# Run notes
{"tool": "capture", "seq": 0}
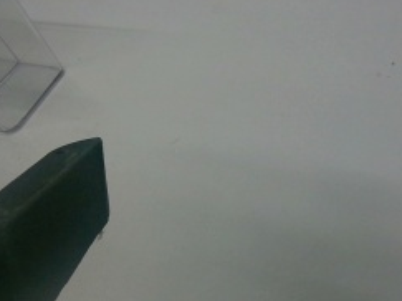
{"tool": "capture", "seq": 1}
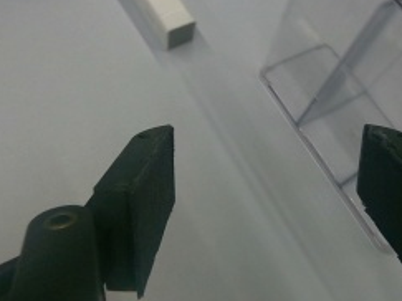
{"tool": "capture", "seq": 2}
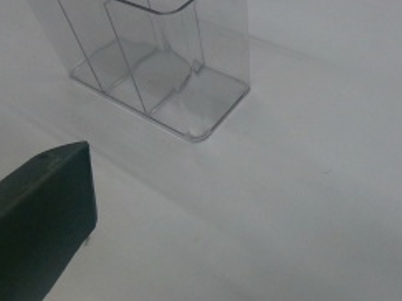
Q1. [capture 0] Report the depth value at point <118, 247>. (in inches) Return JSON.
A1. {"answer_in": 6.7}

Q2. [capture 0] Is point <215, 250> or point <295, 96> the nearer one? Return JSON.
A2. {"answer": "point <215, 250>"}

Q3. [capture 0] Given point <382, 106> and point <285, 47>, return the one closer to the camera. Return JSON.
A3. {"answer": "point <382, 106>"}

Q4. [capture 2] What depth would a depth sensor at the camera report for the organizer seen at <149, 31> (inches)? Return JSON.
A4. {"answer_in": 6.2}

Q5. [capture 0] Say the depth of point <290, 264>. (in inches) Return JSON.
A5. {"answer_in": 5.8}

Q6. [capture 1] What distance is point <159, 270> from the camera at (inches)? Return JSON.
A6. {"answer_in": 6.7}

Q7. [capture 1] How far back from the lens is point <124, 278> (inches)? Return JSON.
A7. {"answer_in": 2.9}

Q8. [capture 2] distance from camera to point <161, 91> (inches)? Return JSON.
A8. {"answer_in": 7.6}

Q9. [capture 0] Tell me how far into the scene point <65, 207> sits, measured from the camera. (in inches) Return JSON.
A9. {"answer_in": 3.0}

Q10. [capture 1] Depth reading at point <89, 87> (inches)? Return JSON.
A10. {"answer_in": 8.0}

